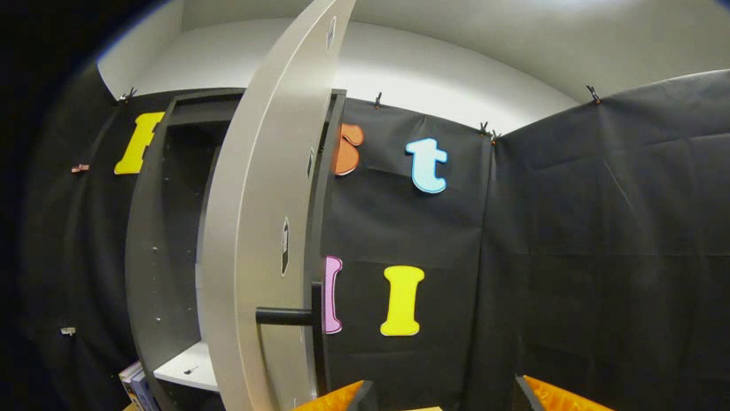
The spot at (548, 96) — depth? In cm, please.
Roughly 151.7 centimetres.
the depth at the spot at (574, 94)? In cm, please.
About 153.5 centimetres from the camera.
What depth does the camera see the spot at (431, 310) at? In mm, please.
Depth: 967 millimetres.
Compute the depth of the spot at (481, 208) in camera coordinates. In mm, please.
Approximately 1092 millimetres.
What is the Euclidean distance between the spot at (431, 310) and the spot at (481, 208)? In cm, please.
Estimated: 51.0 centimetres.
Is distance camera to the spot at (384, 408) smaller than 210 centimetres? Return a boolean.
true
